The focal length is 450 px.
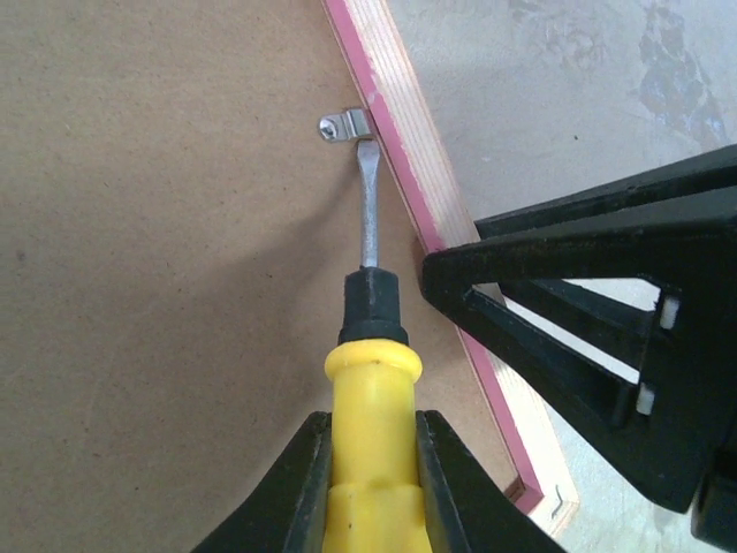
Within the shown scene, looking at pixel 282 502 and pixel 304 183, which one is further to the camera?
pixel 304 183

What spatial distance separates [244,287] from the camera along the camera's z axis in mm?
117

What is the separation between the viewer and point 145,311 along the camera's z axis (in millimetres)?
104

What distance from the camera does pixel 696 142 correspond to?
27.3cm

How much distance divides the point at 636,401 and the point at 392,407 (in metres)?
0.06

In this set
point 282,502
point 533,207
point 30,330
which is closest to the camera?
point 282,502

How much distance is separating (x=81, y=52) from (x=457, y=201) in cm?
10.7

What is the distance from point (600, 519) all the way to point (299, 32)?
0.22 meters

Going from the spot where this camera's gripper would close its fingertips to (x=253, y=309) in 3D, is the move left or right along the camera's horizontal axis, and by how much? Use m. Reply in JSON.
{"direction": "left", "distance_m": 0.032}

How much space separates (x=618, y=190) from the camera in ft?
0.39

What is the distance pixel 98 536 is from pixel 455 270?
0.10m

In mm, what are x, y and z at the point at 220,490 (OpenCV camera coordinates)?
(-36, 51, 108)

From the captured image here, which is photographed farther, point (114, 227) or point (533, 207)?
point (533, 207)

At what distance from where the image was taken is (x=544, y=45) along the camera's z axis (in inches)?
7.92

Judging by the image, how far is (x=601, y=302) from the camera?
0.14 meters

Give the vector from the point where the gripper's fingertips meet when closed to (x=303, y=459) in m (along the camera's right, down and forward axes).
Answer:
(-0.012, -0.006, -0.026)

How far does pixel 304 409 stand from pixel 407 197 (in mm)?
72

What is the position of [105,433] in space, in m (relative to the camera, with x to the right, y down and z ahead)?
(-0.057, 0.034, 0.097)

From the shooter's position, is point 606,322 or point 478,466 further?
point 606,322

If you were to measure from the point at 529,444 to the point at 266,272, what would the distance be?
0.343 feet

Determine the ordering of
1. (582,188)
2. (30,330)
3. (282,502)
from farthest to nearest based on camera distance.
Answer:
(582,188) > (30,330) > (282,502)

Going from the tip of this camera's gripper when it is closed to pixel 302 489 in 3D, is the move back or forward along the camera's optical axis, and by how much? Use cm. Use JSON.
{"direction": "back", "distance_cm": 3.4}

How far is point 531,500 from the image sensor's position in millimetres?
154

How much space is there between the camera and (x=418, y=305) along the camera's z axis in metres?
0.15

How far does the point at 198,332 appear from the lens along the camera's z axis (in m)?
0.11

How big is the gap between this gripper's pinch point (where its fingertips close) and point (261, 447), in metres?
0.04

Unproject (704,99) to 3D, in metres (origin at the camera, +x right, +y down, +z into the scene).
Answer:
(0.215, -0.115, 0.287)
